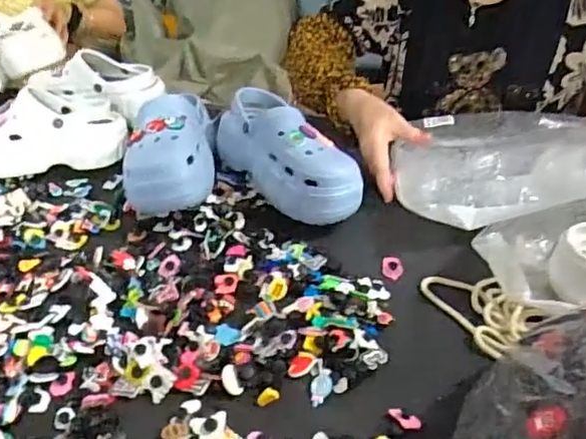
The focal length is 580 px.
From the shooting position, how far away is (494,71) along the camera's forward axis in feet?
3.186

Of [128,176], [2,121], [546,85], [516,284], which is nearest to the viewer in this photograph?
[516,284]

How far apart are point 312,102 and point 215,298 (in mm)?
410

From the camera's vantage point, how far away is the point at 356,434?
49.5 centimetres

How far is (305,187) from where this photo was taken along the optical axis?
69.5 centimetres

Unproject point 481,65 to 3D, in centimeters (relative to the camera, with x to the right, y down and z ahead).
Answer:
(31.1, -25.5, 97.7)

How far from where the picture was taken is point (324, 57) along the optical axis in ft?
2.891

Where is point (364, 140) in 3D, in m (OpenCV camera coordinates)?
(0.097, -0.107, 0.796)

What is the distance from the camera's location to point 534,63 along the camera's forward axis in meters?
0.957

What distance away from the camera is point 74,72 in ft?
3.174

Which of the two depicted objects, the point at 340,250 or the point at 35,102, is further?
the point at 35,102

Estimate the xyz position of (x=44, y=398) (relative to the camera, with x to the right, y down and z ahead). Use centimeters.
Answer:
(-23.0, 16.6, 52.8)

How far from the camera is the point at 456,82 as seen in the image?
1.006 m

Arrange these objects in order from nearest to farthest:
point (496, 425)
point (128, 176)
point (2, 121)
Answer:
point (496, 425) → point (128, 176) → point (2, 121)

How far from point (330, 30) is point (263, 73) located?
57.3 centimetres

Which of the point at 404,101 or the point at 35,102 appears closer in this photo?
the point at 35,102

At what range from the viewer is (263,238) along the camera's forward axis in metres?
0.713

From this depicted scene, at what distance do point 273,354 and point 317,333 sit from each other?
0.048 meters

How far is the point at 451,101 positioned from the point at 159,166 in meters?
0.553

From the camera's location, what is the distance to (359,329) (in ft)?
1.888

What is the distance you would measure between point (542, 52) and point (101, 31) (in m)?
0.946

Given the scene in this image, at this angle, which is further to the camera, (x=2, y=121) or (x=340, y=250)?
(x=2, y=121)

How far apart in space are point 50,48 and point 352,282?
76.4 cm
